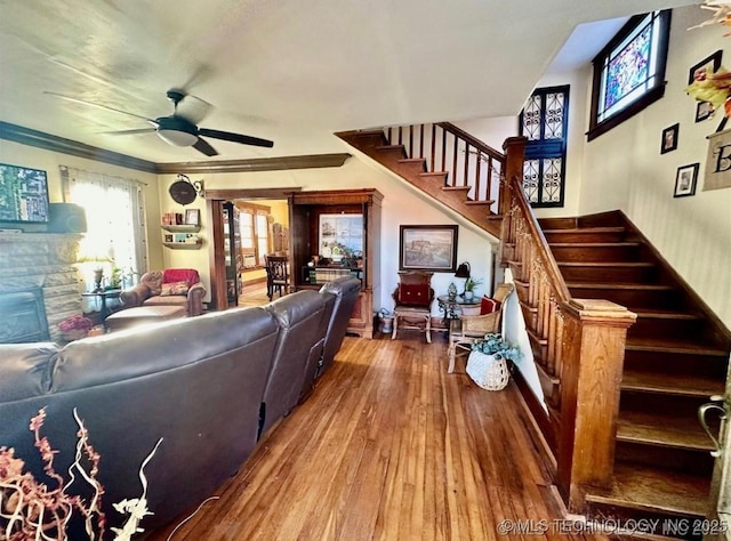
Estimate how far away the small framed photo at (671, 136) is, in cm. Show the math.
Edge pixels: (678, 123), (660, 154)
Physical span ~ 29.0 cm
Span in the image = sqrt((678 - 660)**2 + (154 - 123)**2) = 36 px
Focal length ~ 310 px
Distance = focal length * physical span / span in the image = 310 * 29.0 / 36 = 249.7 cm
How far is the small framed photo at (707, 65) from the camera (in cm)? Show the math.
Edge pixels: (688, 78), (722, 57)
Physical span ~ 27.6 cm
Span in the image = sqrt((722 - 688)**2 + (78 - 57)**2) = 40 px
Distance = focal length * physical span / span in the image = 310 * 27.6 / 40 = 213.9 cm
